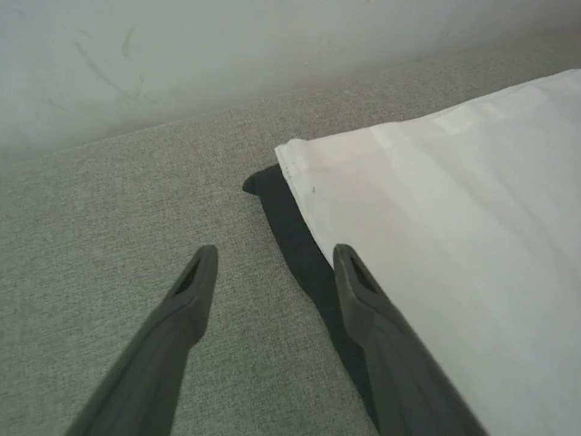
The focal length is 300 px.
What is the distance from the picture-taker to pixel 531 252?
169 millimetres

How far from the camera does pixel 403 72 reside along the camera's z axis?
25.8 centimetres

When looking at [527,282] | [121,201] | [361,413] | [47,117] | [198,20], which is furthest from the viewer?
[47,117]

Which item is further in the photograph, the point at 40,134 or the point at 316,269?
the point at 40,134

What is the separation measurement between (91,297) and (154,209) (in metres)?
0.06

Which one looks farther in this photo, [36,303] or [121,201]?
[121,201]

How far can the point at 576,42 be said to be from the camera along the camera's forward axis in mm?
282

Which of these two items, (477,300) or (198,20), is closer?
(477,300)

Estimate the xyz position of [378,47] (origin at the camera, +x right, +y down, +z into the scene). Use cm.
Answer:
(9.6, -18.7, 32.3)

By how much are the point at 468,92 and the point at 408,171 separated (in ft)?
0.37

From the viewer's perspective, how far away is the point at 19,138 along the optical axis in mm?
321

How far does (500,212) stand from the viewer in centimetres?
18.0

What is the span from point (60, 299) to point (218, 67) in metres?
0.25

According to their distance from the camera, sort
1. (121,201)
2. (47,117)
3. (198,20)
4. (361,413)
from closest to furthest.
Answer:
1. (361,413)
2. (121,201)
3. (198,20)
4. (47,117)

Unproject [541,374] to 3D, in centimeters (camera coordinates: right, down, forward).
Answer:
(12.0, 7.5, 14.2)

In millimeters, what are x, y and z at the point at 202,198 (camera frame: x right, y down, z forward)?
(-58, -12, 196)

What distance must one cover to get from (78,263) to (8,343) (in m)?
0.05

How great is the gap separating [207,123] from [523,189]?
0.23 metres

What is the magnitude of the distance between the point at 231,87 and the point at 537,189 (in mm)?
292

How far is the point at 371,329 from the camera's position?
0.07 m

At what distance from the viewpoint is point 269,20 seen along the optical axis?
0.27m

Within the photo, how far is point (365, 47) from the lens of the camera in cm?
31.9

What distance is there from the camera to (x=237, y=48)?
28.6 centimetres
